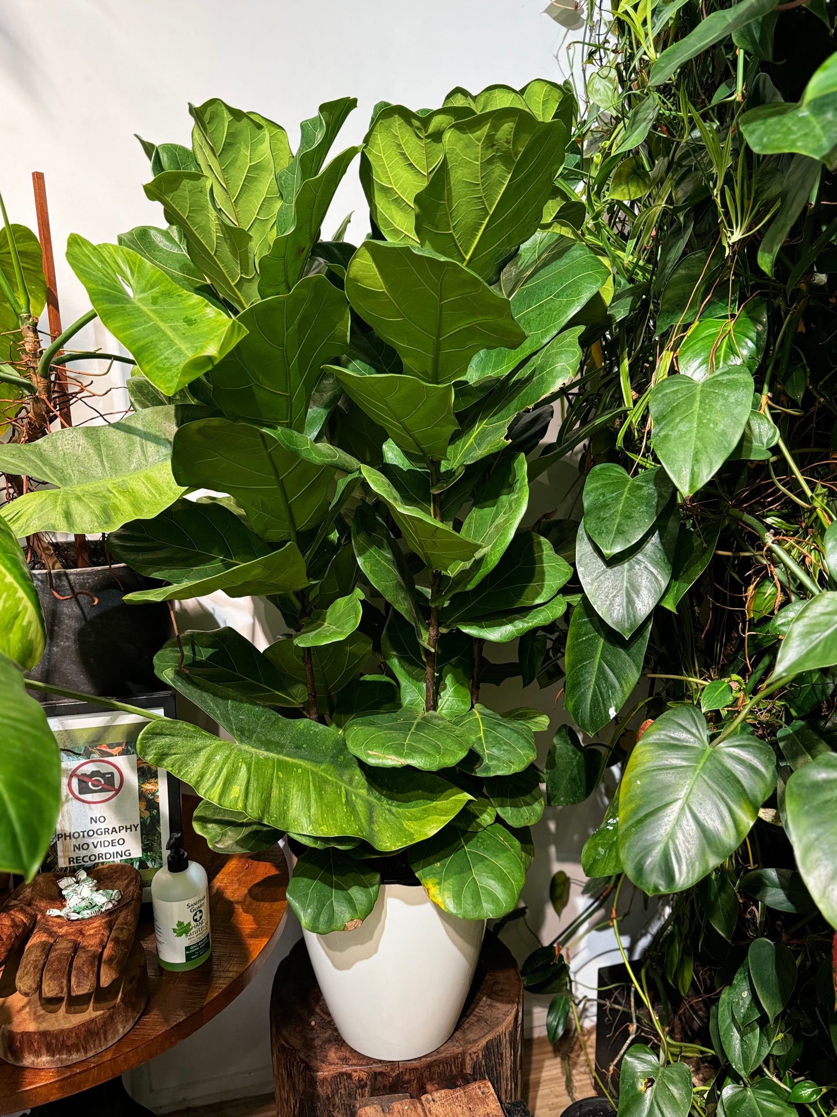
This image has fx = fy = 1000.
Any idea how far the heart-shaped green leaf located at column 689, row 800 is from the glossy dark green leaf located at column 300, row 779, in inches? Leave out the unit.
18.5

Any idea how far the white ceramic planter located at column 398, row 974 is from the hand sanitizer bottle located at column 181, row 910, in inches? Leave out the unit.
12.5

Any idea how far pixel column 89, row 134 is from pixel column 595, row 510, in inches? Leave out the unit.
40.4

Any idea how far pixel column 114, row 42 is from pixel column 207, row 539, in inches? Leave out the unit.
33.9

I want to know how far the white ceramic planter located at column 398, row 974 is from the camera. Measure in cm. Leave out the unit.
141.8

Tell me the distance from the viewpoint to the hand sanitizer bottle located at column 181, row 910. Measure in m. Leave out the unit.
1.387

